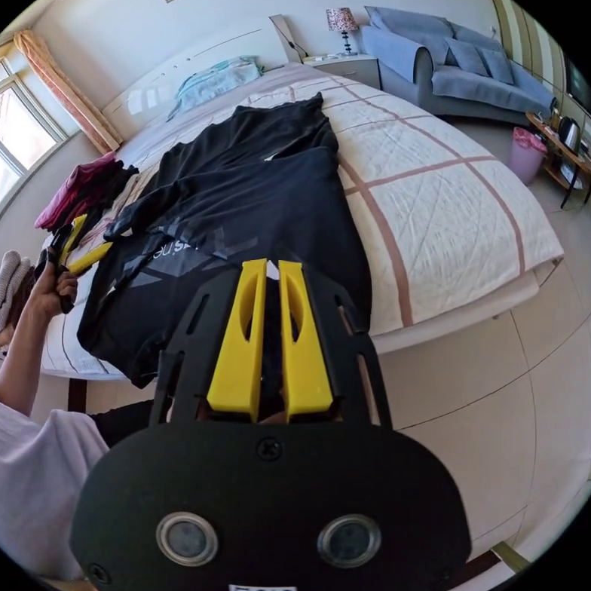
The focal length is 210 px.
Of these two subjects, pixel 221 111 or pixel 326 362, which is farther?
pixel 221 111

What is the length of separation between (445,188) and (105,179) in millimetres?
877

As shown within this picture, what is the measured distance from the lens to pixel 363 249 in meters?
0.212

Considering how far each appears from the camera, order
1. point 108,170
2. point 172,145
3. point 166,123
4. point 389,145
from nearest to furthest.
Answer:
point 389,145
point 108,170
point 172,145
point 166,123

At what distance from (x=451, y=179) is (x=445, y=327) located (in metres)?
0.210

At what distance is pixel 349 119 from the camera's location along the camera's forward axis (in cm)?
36.2

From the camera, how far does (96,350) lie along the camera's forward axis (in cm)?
28.0

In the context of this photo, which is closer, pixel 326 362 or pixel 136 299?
pixel 326 362

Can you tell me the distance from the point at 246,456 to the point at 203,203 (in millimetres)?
375

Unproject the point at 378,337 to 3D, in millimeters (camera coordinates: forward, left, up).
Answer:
(249, -104, -51)

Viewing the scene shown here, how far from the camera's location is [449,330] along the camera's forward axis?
280 millimetres

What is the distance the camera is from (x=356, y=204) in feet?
0.792

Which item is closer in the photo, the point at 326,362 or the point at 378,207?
the point at 326,362

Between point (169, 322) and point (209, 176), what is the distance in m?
0.279

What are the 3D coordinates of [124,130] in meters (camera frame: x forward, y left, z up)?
(1.313, 1.753, 1.743)

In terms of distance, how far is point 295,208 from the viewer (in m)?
0.254

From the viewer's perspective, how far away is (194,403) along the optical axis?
0.056m

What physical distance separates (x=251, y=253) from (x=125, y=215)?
0.331m

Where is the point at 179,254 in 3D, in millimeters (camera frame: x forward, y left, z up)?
(296, 181, 65)

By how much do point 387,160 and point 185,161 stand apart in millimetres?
500

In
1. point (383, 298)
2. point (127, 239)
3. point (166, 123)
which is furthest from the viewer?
point (166, 123)

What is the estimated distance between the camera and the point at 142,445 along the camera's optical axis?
3.9 cm

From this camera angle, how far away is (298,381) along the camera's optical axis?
66 millimetres
